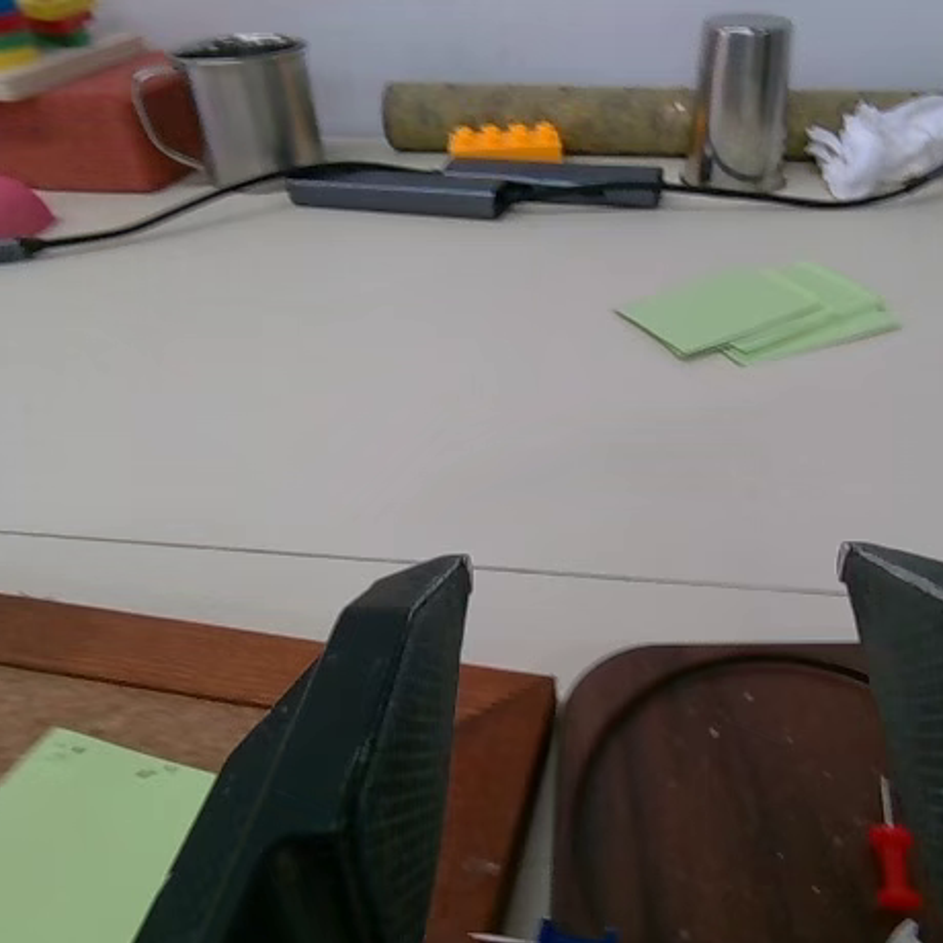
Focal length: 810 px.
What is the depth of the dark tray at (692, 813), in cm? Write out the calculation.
Real size ≈ 6.1 cm
Edge pixels: (556, 813), (880, 813)
Size in pixels = 880 − 556 = 324 px
Depth = focal length × real size ÷ size in pixels = 810 × 6.1 ÷ 324 = 15.2 cm
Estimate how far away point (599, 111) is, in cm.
53.6
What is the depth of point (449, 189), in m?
0.47
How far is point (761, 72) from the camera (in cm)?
44.3
